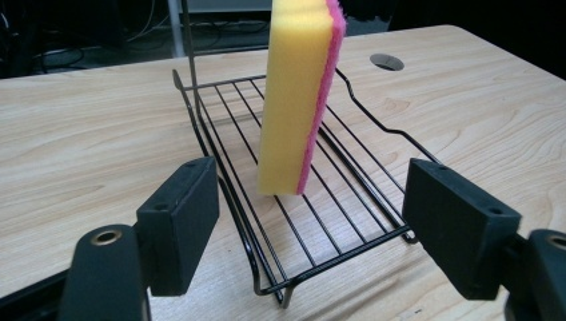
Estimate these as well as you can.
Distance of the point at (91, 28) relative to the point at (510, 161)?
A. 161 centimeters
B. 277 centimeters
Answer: A
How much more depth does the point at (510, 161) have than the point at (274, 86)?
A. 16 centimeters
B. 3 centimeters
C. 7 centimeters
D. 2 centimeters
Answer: A
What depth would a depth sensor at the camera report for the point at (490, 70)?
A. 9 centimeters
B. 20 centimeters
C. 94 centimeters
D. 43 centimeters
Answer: D
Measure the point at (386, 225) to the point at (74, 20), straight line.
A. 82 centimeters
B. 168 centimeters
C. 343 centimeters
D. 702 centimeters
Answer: B
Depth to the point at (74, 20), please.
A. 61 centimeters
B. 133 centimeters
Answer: B
